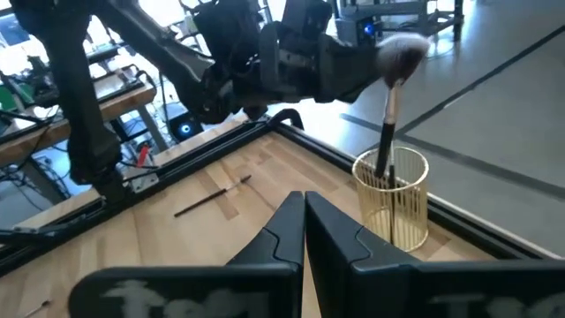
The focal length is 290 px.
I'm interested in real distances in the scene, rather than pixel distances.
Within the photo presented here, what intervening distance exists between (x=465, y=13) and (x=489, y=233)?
460.2 cm

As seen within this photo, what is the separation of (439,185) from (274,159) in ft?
4.229

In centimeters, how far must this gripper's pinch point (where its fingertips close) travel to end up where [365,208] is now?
25.3

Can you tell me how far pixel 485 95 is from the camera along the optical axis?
2.122m

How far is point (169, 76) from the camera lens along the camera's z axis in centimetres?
36.7

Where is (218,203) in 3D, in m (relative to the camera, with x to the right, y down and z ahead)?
(-0.112, 0.084, 0.516)

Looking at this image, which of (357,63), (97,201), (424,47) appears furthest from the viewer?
(97,201)

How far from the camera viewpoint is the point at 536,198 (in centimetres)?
131.9

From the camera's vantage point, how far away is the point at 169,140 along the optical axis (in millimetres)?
2090

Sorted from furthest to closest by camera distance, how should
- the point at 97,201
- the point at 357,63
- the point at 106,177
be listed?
the point at 97,201, the point at 106,177, the point at 357,63

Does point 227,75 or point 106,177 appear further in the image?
point 106,177

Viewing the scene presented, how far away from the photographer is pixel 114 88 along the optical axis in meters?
1.583

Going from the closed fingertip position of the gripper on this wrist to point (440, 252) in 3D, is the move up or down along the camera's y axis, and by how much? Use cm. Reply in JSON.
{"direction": "down", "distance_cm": 9.2}

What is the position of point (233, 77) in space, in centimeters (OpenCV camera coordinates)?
(-5.6, -9.3, 34.0)

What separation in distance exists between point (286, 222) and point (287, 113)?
61.1 centimetres

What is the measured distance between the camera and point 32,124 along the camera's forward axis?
1.396 meters

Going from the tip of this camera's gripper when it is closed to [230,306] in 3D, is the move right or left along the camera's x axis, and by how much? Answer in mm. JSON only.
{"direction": "left", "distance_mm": 17}

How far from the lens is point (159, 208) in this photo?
55.2cm

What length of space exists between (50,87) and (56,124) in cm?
17.5

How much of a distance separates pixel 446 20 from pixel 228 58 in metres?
3.681

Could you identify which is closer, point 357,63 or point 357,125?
point 357,63

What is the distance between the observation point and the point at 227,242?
43.2 cm

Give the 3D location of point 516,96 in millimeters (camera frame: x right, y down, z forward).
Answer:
(1661, -421, 2011)

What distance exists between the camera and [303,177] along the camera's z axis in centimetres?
51.2

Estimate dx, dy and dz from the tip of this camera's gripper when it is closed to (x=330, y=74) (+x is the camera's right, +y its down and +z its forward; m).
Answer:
(0.036, -0.096, 0.164)

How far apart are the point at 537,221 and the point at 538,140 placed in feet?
2.139

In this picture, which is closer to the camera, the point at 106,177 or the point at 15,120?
the point at 106,177
